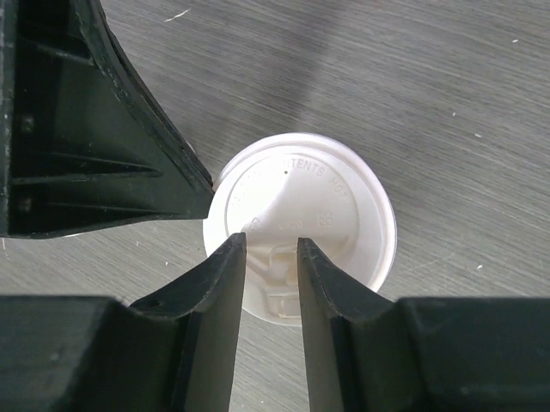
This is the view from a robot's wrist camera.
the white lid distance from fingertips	0.03 m
